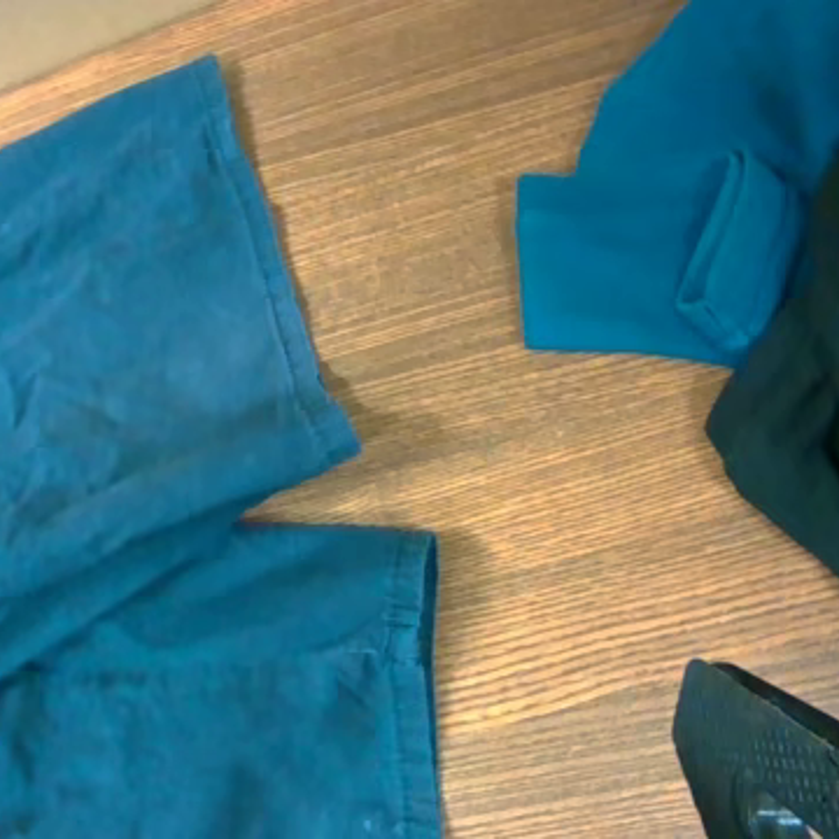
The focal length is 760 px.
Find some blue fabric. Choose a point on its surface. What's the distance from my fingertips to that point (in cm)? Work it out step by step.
Where the fingertips would meet: pixel (329, 694), depth: about 9.5 cm
Blue fabric: pixel (660, 231), depth: about 30.4 cm
Ahead = object depth - fingertip depth = 30.4 - 9.5 = 20.9 cm
Right of the fingertips: about 13.4 cm
Down from the fingertips: about -11.0 cm
Total distance = sqrt(ahead^2 + right^2 + down^2) = sqrt(20.9^2 + 13.4^2 + (-11.0)^2) = 27.2 cm
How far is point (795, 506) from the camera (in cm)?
26.1
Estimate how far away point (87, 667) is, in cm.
30.3
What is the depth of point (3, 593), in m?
0.289
